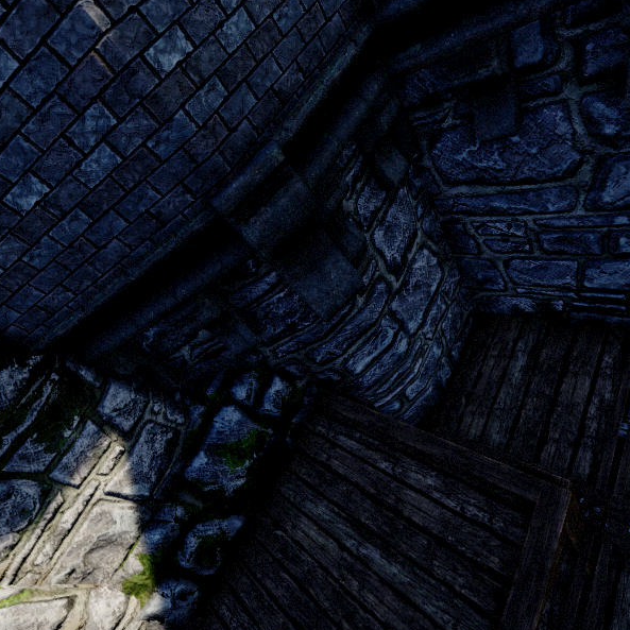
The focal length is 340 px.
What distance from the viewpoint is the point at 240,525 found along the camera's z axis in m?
3.31

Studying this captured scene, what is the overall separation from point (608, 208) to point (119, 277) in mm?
4239

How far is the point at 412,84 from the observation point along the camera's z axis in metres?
3.19

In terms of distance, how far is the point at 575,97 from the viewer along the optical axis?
2653mm

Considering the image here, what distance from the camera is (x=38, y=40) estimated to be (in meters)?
1.44

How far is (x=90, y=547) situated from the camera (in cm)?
284

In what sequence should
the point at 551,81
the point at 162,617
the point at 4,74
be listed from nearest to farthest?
the point at 4,74, the point at 551,81, the point at 162,617

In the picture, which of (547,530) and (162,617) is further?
(162,617)

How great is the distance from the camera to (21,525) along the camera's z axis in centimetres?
250

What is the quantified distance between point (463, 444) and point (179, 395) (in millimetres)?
3762

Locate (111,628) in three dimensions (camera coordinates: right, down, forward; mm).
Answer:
(-1703, 2617, 2798)

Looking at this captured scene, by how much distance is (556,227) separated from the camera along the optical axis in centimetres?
367

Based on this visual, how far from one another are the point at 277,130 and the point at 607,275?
4.02 metres

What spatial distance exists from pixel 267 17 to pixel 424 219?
2859 mm

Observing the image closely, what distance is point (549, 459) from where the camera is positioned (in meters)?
4.05

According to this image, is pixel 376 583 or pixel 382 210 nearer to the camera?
pixel 376 583

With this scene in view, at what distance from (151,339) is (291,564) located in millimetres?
2425

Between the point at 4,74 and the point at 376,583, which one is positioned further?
the point at 376,583

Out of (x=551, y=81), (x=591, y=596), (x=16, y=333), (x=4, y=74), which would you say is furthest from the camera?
(x=591, y=596)

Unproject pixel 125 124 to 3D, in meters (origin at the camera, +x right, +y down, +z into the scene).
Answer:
(-0.92, -0.93, 1.67)

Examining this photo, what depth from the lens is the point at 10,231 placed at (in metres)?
1.94

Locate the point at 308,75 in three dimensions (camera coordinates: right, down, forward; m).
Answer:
(-0.04, -1.51, 2.18)

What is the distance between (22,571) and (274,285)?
9.56 ft
